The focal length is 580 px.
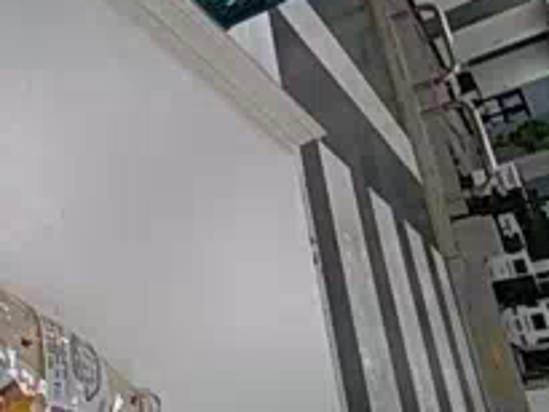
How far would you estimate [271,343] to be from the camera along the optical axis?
50.4cm

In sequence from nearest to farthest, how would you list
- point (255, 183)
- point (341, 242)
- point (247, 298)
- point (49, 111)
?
1. point (49, 111)
2. point (247, 298)
3. point (255, 183)
4. point (341, 242)

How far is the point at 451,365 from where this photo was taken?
5.07 m

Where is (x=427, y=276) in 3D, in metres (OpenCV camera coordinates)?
(1.270, 0.599, 5.319)

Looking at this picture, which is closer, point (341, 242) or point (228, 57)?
point (228, 57)

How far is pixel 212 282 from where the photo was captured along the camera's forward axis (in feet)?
1.46

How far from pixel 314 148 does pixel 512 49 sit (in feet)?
34.59

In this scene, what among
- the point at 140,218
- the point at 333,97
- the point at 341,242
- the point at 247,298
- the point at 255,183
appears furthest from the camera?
the point at 333,97

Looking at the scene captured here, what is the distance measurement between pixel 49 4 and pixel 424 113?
722.7 cm

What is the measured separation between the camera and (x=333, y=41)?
499.1 centimetres

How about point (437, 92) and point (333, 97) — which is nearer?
point (333, 97)

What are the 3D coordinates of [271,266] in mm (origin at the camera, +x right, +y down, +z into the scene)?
(-4, 56, 552)

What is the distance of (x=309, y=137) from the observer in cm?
69.2

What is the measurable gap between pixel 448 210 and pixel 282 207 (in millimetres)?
6424

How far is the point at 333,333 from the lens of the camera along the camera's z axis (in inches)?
113.19

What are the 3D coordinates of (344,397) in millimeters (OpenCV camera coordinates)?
(296, 855, 2745)

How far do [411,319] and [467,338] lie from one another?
2085 mm

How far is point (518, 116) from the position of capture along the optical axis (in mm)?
13075

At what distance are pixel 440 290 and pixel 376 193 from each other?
1650 millimetres

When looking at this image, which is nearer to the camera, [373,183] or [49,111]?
[49,111]

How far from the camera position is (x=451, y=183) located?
287.99 inches

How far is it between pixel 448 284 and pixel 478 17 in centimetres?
747.3

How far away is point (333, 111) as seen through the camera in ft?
13.78
